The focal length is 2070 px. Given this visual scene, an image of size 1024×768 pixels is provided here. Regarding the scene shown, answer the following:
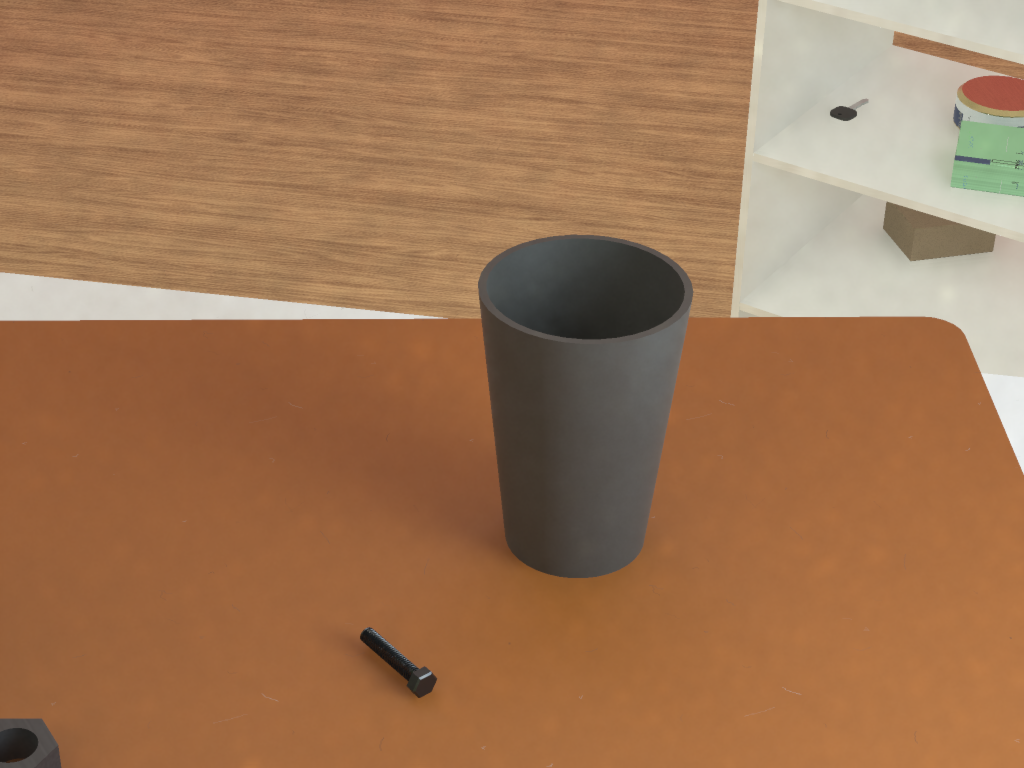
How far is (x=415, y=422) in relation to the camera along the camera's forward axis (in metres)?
0.861

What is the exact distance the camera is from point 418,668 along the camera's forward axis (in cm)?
72.1

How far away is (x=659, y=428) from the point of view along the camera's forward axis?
749 millimetres

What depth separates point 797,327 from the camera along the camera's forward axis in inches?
36.60

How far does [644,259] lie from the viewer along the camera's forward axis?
76.2 cm

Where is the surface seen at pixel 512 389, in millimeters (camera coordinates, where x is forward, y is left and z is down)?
(732, 0, 2)

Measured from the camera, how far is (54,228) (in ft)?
7.947

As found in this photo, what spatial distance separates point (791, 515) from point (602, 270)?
0.416 feet

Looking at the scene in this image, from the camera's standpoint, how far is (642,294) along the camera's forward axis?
0.768m

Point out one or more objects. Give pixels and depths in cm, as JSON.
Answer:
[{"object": "cup", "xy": [580, 393], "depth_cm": 71.9}]

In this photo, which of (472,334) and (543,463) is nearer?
(543,463)

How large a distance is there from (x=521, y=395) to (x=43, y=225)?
1.796 m

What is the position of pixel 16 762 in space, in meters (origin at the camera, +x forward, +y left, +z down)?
(0.669, 0.160, 0.122)

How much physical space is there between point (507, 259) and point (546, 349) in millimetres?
58

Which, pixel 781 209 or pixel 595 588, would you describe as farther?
pixel 781 209

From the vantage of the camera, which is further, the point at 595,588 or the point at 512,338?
the point at 595,588

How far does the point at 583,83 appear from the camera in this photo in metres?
2.784

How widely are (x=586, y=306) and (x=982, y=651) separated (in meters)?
0.192
